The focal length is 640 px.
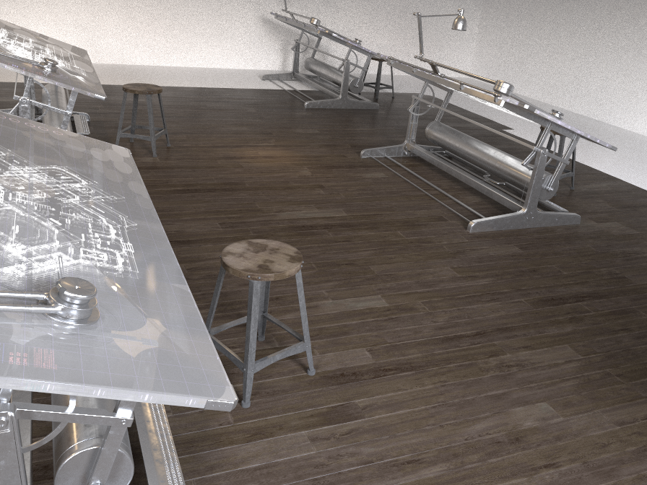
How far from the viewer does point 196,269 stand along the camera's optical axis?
343 cm

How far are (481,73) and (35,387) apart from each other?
10722 millimetres

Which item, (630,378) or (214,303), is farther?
(630,378)

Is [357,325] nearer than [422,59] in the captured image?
Yes

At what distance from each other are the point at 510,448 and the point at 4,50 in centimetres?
397

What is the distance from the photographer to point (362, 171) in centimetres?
537

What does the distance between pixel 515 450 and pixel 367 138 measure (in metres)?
4.46

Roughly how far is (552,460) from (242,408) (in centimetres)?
114

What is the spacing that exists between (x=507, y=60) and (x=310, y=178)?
21.5 feet

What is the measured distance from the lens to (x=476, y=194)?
5.09 metres

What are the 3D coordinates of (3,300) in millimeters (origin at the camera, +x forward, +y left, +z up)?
(1481, 729, -132)

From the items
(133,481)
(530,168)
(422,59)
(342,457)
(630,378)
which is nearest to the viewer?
(133,481)

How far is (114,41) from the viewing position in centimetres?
886

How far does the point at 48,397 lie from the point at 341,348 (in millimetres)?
1189

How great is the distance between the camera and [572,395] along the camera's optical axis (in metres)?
2.70

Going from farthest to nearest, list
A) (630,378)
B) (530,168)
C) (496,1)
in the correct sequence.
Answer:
1. (496,1)
2. (530,168)
3. (630,378)

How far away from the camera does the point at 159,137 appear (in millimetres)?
5714

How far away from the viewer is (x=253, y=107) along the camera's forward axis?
286 inches

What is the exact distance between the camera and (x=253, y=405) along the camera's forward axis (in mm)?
2448

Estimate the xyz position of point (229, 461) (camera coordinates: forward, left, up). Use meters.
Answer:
(2.17, 0.31, -0.73)

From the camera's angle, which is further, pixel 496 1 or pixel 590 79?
pixel 496 1

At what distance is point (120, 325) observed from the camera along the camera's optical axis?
5.19 feet

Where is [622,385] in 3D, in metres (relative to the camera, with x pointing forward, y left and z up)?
(2.79, -1.31, -0.63)
